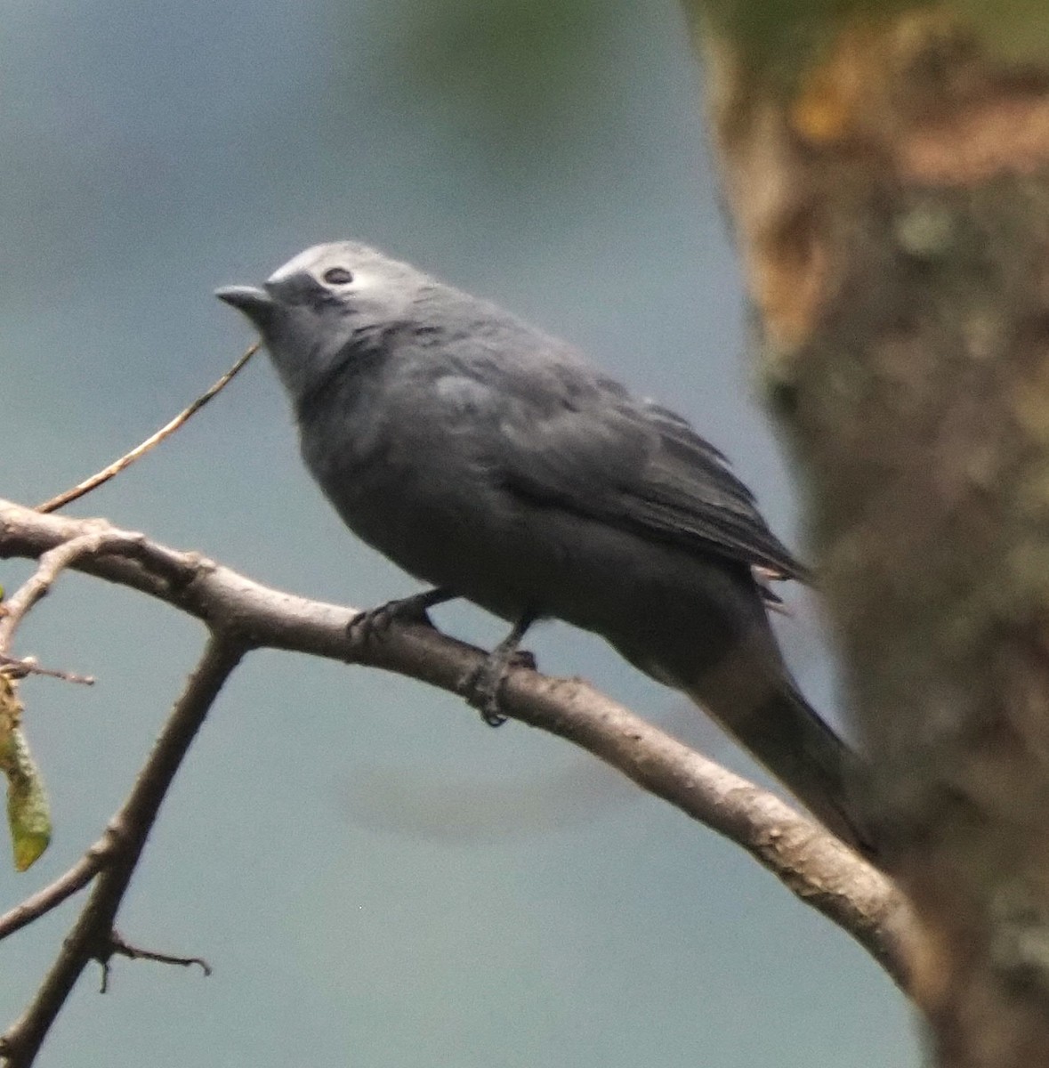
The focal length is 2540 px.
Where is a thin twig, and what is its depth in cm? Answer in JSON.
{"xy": [148, 442], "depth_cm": 46.8}
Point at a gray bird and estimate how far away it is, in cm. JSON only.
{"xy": [537, 497], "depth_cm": 52.3}
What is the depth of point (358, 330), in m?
0.538
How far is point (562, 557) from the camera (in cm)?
52.1
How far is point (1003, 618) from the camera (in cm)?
27.1
